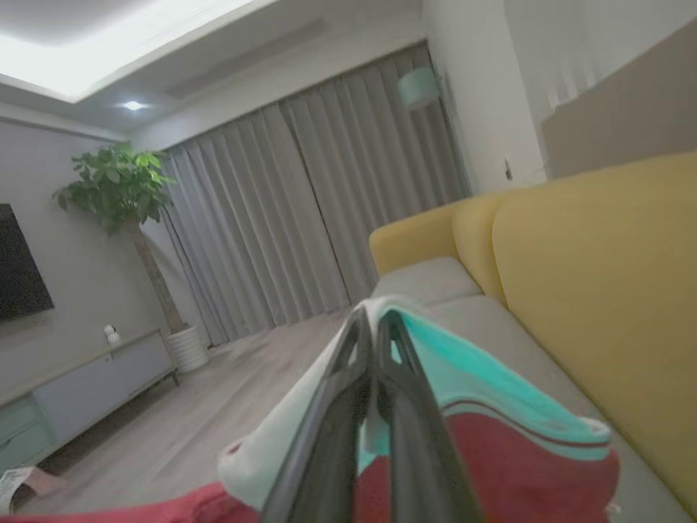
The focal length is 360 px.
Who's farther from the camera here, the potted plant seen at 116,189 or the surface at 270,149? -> surface at 270,149
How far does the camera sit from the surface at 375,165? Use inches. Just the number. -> 137.1
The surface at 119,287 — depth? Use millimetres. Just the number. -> 3095
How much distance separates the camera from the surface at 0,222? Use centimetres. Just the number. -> 232.6
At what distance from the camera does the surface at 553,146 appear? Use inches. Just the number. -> 49.8
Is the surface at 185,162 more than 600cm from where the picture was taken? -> No
